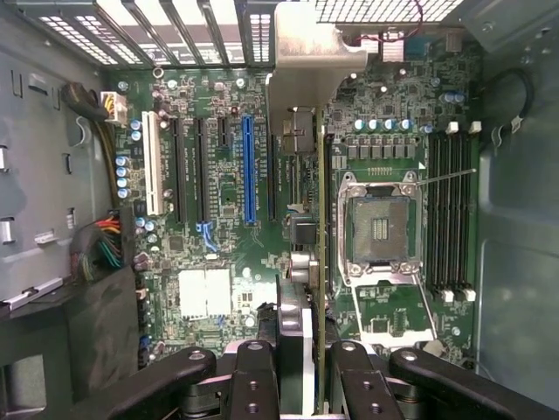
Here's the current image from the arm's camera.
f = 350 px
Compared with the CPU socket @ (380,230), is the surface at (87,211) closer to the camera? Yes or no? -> Yes.
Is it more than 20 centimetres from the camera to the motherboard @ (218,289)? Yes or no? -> Yes.
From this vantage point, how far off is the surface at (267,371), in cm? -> 9.2 centimetres.
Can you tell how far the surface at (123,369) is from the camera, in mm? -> 261 millimetres.
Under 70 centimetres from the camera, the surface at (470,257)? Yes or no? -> Yes.
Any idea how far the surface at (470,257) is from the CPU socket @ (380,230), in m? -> 0.089 metres.
